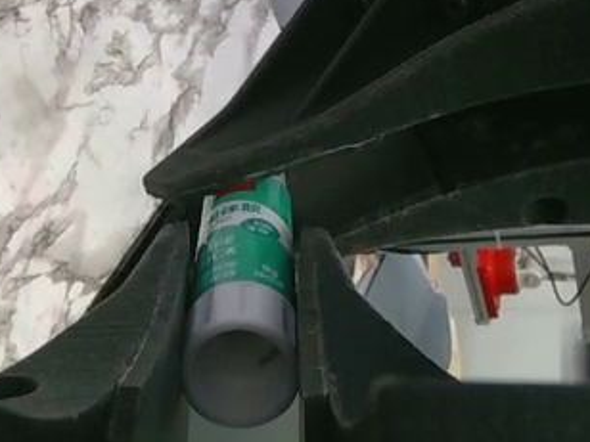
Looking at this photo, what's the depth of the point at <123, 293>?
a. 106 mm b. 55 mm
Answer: a
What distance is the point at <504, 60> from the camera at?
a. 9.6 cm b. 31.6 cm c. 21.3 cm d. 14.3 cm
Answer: d
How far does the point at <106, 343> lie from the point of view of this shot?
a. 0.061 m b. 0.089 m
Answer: b
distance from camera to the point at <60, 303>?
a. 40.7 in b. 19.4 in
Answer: b
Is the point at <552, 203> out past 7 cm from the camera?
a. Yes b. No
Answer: a
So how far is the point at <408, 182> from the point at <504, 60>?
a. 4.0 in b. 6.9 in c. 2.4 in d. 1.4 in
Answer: d
